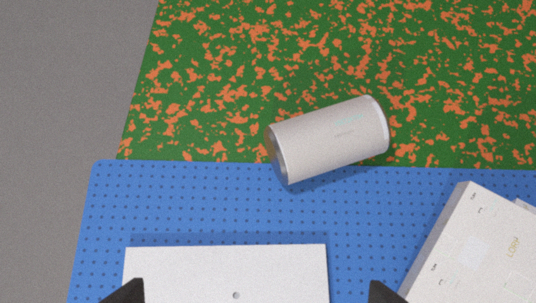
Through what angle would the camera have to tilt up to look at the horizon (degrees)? Approximately 67°.
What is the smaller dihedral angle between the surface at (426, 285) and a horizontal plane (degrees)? Approximately 20°.
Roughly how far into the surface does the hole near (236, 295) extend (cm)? Approximately 0.5 centimeters.
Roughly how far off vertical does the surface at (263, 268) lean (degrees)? Approximately 90°.
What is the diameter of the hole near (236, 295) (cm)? Approximately 0.7 centimeters.
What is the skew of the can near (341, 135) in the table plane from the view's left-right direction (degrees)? Approximately 20°.
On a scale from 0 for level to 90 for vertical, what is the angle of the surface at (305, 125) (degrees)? Approximately 16°.
